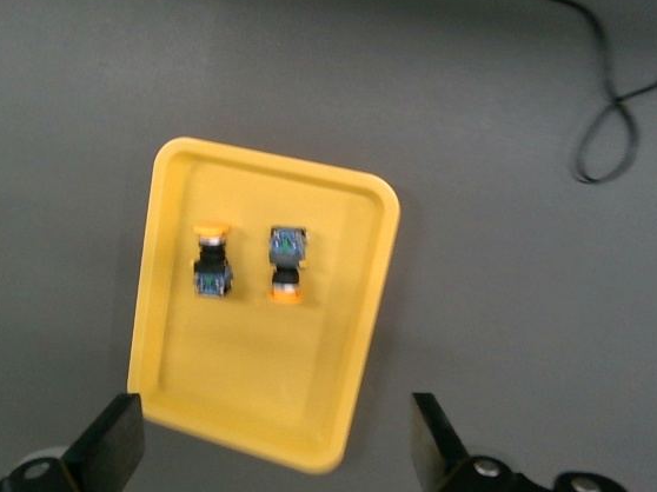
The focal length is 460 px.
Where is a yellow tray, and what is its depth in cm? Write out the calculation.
Position in the image: (256, 376)
Edge pixels: (222, 444), (284, 157)
Apparent size = sqrt((284 - 222)**2 + (444 - 157)**2) = 294 px
Real size ~ 33.4 cm
Depth = focal length * real size / apparent size = 460 * 33.4 / 294 = 52.3 cm
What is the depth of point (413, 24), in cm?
44.3
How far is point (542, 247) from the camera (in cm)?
44.6
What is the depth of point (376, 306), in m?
0.46
